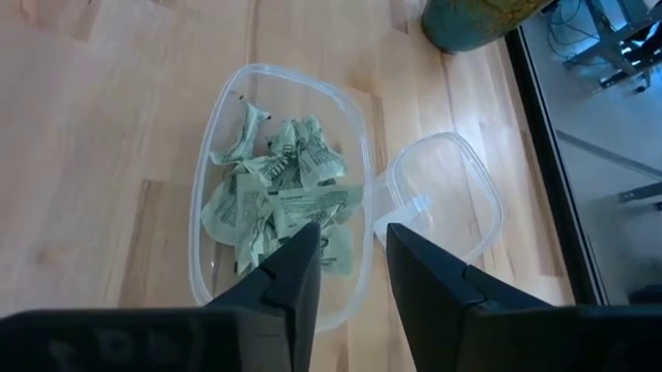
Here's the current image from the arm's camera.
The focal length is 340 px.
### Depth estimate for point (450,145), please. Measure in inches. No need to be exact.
13 in

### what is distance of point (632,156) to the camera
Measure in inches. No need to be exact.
108 in

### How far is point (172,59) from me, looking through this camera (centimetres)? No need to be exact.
22 cm

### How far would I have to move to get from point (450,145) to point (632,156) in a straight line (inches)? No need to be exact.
133 in

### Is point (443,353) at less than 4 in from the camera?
yep

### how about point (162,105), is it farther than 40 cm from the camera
nope

